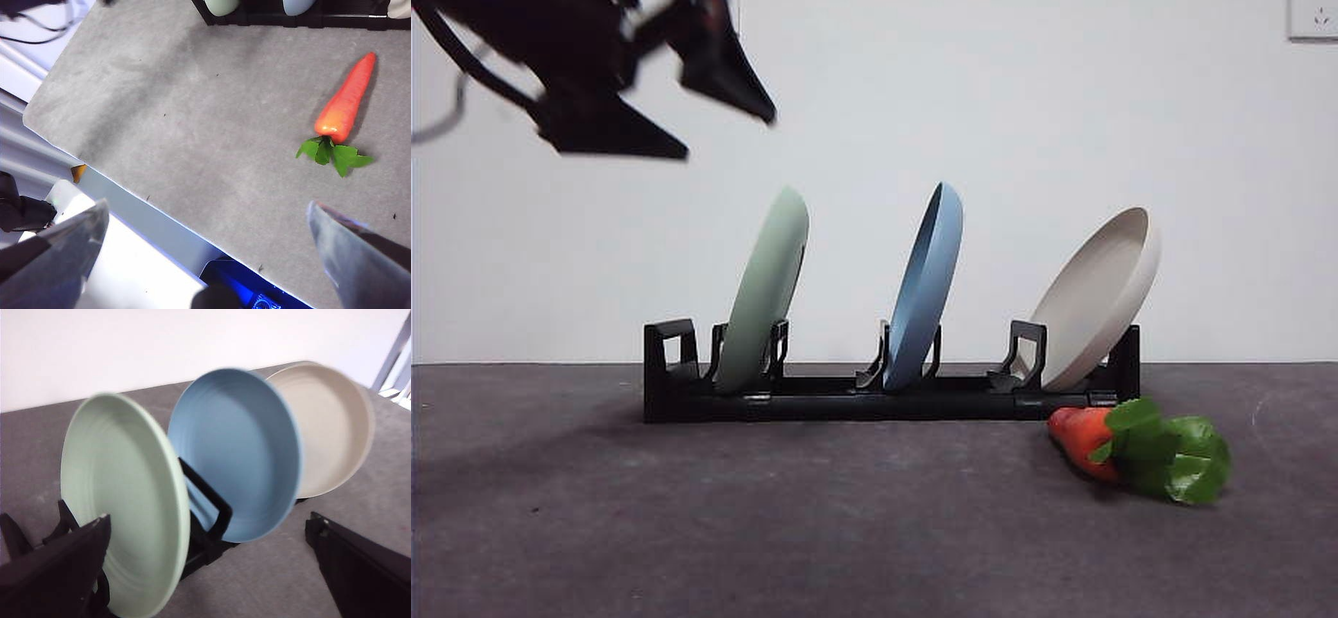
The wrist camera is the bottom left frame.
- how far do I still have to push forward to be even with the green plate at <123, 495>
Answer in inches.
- 5.7in
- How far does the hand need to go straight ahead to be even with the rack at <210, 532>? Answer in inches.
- 7.4in
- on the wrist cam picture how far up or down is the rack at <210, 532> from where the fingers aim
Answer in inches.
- down by 5.1in
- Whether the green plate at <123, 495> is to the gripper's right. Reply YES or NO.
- NO
